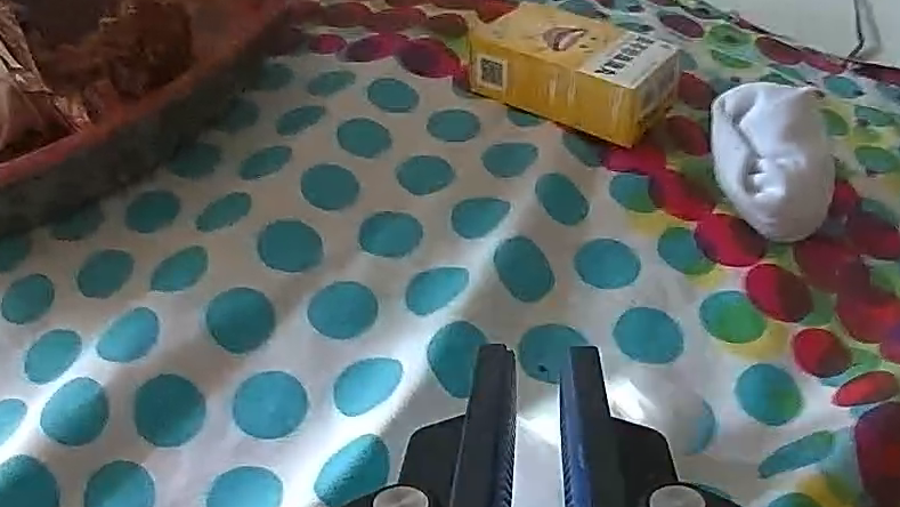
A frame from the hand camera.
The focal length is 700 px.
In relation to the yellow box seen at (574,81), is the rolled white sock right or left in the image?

right

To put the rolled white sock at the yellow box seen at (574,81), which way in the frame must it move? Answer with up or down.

up

